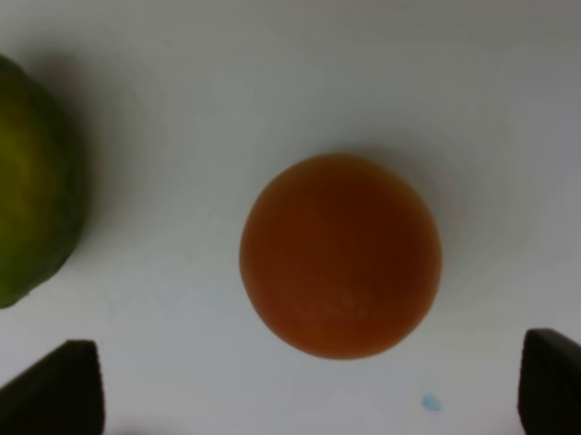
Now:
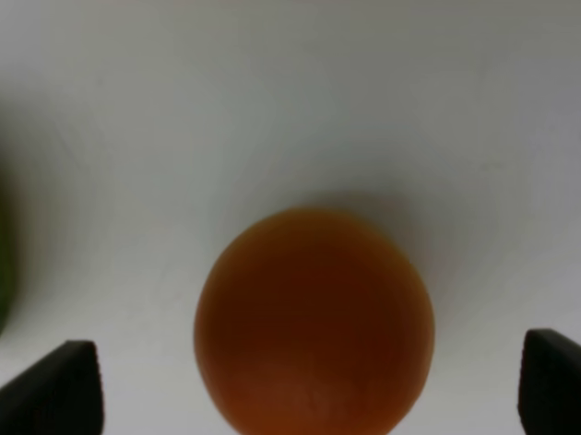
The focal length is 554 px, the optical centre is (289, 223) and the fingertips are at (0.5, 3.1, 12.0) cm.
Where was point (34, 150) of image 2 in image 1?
[107, 97]
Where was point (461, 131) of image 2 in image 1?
[468, 100]
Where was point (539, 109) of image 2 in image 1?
[537, 86]
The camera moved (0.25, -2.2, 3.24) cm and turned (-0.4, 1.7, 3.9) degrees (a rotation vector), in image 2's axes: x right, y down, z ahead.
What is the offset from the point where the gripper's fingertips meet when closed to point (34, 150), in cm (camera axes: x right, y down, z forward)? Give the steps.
Same point in image 1: (107, 97)
Lens distortion: small
With the camera's turn undone = (107, 97) rotated by (0.4, -1.7, -3.9) degrees = (80, 105)
Parallax in x = 80 - 34 = 46 px
Pixels from centre = 80 - 289 = -209 px
Depth = (focal length * move right - pixels from centre * move ahead) / parallax = (554 * 0.25 - (-209) * 3.24) / 46 = (138.5 - (-677.16)) / 46 = 815.66 / 46 = 17.7 cm
Right of the camera ≈ -8.0 cm
Down from the camera ≈ -2.3 cm
From the fingertips = (right, down, depth) - fingertips = (-8.0, -2.3, 17.7) - (0.5, 3.1, 12.0) = (-8.5, -5.4, 5.7) cm
Between the fingers? no
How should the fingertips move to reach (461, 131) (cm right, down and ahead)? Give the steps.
Same point in image 1: (468, 100)
Lens distortion: small
With the camera's turn undone = (468, 100) rotated by (0.4, -1.7, -3.9) degrees = (441, 86)
Parallax in y = 86 - 131 = -45 px
Pixels from centre = 86 - 223 = -137 px
Depth = (focal length * move down - pixels from centre * move ahead) / parallax = (554 * (-2.2) - (-137) * 3.24) / (-45) = (-1218.8 - (-443.88)) / (-45) = -774.92 / (-45) = 17.2 cm
Right of the camera = (x - centre x) * depth / focal length = (461 - 289) * 17.2 / 554 = 5.3 cm
Down from the camera = (y - centre y) * depth / focal length = (131 - 223) * 17.2 / 554 = -2.9 cm
From the fingertips = (right, down, depth) - fingertips = (5.3, -2.9, 17.2) - (0.5, 3.1, 12.0) = (4.8, -6.0, 5.2) cm
Between the fingers? no
